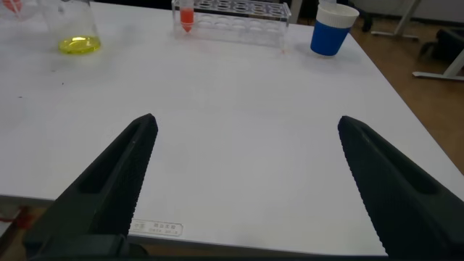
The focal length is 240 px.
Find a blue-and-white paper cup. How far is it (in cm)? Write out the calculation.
Pixel: (336, 20)
Edges: (315, 26), (347, 32)
Span in the image = √((347 − 315)² + (32 − 26)²) = 33 px
True span ≈ 6.4 cm
Depth = focal length × true span / span in the image = 240 × 6.4 / 33 = 46.5 cm
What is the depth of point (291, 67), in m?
0.454
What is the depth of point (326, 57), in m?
0.500
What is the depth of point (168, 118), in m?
0.322
